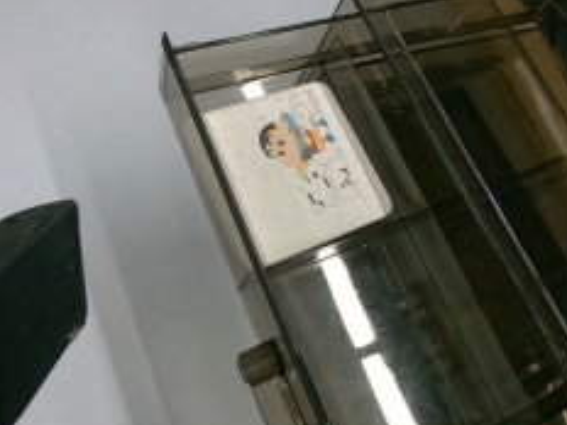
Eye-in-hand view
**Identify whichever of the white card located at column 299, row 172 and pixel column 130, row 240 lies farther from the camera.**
pixel column 130, row 240

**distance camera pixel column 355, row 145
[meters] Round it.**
0.19 meters

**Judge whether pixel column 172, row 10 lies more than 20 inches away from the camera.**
no

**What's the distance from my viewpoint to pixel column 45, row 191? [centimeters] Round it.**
23 centimeters

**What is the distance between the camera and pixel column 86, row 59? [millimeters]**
260 millimeters

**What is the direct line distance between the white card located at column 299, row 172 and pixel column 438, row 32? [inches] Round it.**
4 inches

